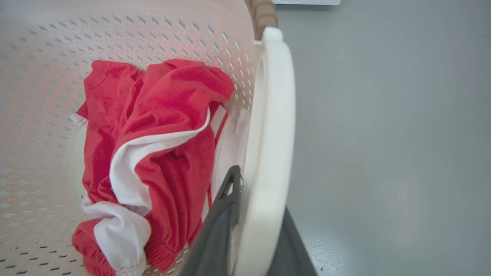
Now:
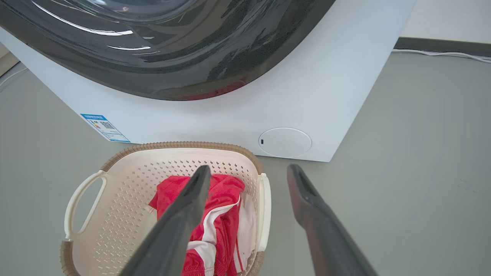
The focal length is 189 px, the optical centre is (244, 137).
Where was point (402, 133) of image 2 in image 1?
out of view
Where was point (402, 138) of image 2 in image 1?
out of view
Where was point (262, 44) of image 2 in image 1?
out of view
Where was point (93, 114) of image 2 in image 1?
out of view
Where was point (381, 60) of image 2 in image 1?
out of view
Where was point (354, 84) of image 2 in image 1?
out of view
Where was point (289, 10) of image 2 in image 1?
out of view
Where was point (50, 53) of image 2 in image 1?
out of view
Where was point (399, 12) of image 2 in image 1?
out of view
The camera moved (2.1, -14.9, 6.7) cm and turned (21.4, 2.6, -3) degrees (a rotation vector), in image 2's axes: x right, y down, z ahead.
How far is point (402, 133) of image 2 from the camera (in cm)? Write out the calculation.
In image 1: out of view, so can't triangulate
Depth by eye ≈ 46.3 cm
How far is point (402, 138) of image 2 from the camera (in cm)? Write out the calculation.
In image 1: out of view, so can't triangulate
Depth by eye ≈ 45.5 cm
